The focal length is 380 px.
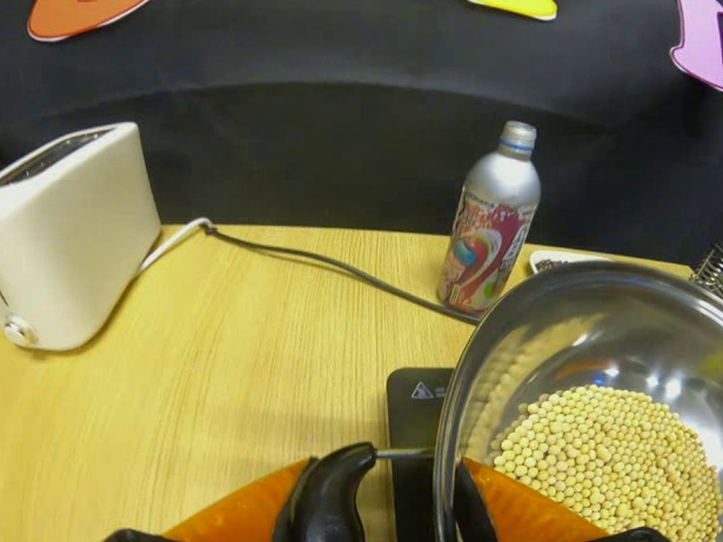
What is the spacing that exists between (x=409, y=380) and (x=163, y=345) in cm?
19.1

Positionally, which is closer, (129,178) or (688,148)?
(129,178)

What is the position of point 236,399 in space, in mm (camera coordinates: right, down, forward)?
(-85, 94, 227)

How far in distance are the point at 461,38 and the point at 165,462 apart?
0.58m

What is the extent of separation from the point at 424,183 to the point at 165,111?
1.253 feet

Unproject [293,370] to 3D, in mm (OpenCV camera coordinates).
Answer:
(-49, 79, 253)

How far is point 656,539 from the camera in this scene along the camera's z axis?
0.05 metres

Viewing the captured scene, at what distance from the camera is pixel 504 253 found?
27.4 cm

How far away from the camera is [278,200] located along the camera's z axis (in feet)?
1.66

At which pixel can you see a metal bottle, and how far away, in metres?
(493,220), 0.255 metres

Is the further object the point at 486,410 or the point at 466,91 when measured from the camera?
the point at 466,91

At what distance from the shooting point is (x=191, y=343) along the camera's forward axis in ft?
0.87

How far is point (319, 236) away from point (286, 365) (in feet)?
0.59

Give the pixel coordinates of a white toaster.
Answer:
[58, 232]

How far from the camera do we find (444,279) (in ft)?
1.03

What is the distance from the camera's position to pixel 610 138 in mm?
453

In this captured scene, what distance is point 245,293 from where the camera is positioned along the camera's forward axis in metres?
0.32

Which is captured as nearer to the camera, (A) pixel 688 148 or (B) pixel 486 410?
(B) pixel 486 410

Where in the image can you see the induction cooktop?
(416, 408)

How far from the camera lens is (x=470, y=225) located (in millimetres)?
269

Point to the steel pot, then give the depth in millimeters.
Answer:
(645, 350), 196 millimeters
